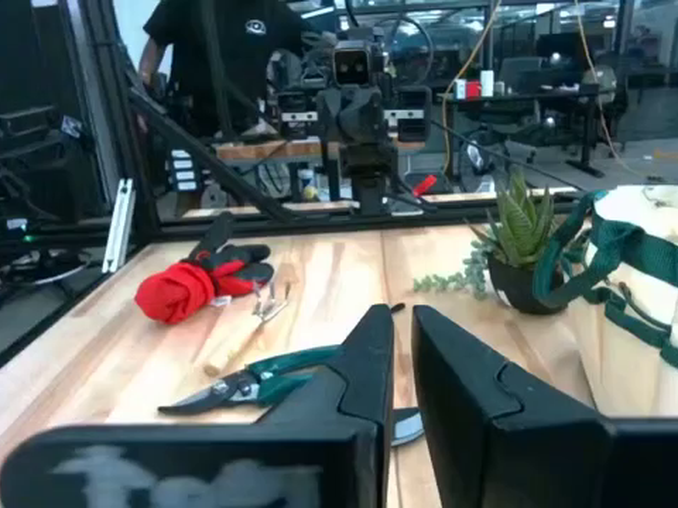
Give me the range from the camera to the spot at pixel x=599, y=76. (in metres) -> It's 4.183 m away.
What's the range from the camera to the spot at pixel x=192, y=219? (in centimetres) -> Roughly 80.5 cm from the viewpoint.
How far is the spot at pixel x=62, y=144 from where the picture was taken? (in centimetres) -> Maybe 90.1 cm.
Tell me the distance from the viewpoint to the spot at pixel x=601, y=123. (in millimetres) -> Depth: 4302 mm.
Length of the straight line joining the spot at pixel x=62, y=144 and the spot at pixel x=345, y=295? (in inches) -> About 27.3 in apart.
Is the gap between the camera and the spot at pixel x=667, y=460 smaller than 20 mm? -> Nope.
